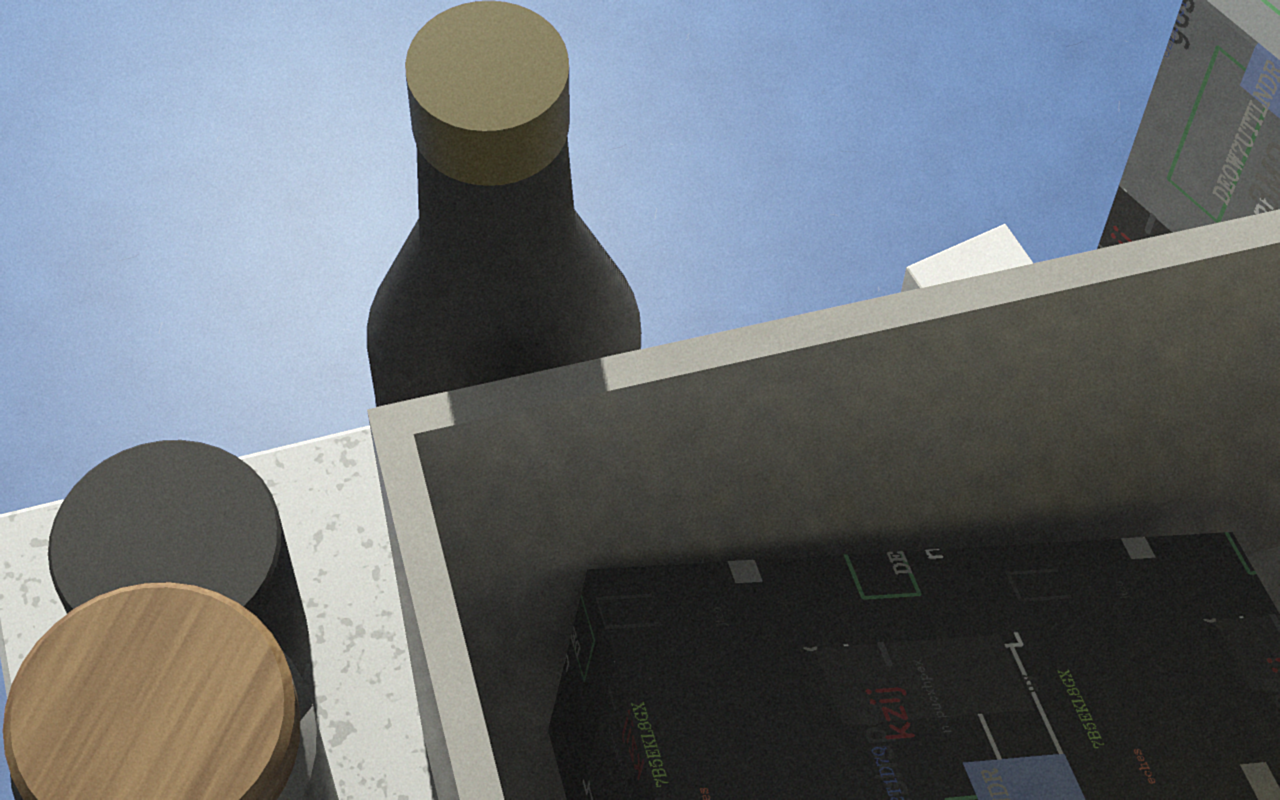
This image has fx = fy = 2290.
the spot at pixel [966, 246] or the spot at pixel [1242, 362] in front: the spot at pixel [1242, 362]
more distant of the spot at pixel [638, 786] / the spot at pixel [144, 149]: the spot at pixel [144, 149]
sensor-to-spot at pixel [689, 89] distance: 1.73m
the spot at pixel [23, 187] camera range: 1.67m
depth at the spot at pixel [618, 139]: 1.70m
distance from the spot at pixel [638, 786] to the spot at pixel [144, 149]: 1.29m
